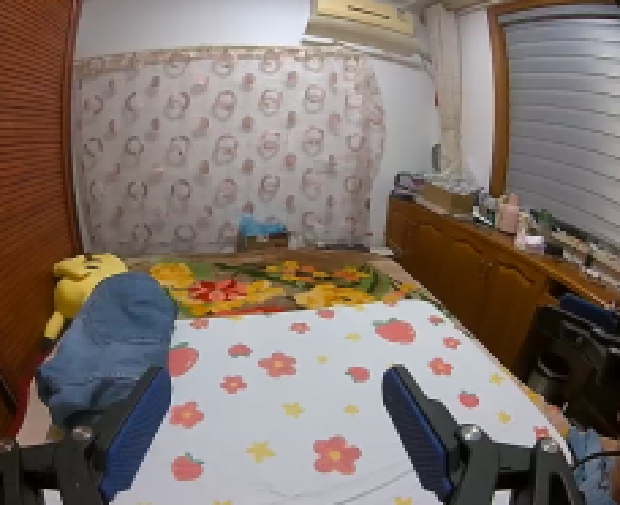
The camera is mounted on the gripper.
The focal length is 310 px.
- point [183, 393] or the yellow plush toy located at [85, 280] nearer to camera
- point [183, 393]
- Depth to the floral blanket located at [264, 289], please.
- 1.221 metres
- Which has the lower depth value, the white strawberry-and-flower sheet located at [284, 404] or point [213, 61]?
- the white strawberry-and-flower sheet located at [284, 404]
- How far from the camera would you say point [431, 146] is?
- 2.387 metres
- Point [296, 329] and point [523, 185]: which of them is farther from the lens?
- point [523, 185]
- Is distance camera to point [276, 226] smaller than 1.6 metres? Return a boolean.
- false
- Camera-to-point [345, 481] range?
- 0.243 metres
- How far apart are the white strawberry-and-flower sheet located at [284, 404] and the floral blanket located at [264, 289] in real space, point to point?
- 0.897 metres
